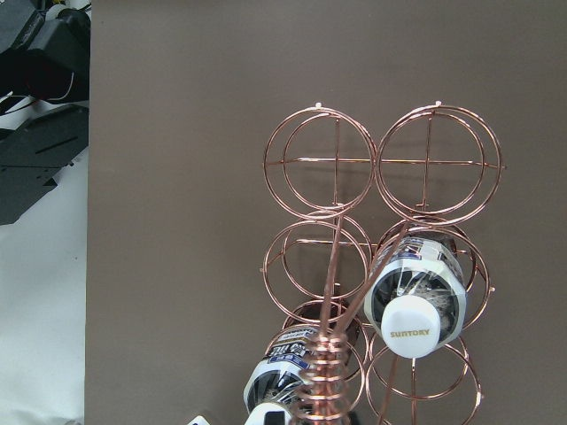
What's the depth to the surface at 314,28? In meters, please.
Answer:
roughly 0.433 meters
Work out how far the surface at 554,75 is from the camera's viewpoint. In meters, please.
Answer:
roughly 0.400 meters
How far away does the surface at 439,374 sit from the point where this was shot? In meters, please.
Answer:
roughly 0.442 meters
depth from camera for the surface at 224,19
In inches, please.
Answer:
roughly 17.6 inches
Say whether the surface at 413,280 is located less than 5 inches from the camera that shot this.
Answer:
no
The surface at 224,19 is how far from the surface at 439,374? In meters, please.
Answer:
roughly 0.448 meters
